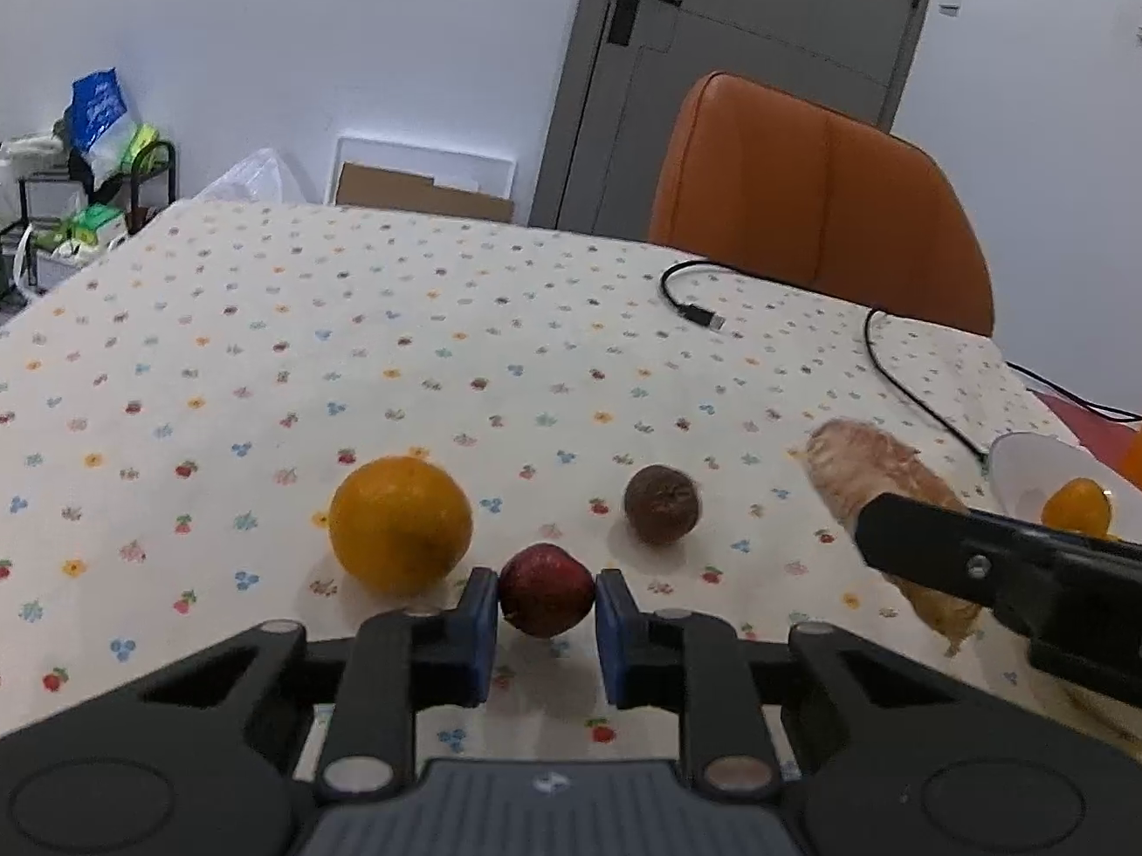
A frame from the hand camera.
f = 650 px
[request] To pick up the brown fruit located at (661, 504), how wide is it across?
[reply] The true width of the brown fruit located at (661, 504) is 2.7 centimetres.
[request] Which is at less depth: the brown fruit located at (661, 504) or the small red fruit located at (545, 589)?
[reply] Of the brown fruit located at (661, 504) and the small red fruit located at (545, 589), the shallower in depth is the small red fruit.
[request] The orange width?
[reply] The breadth of the orange is about 3.7 centimetres.
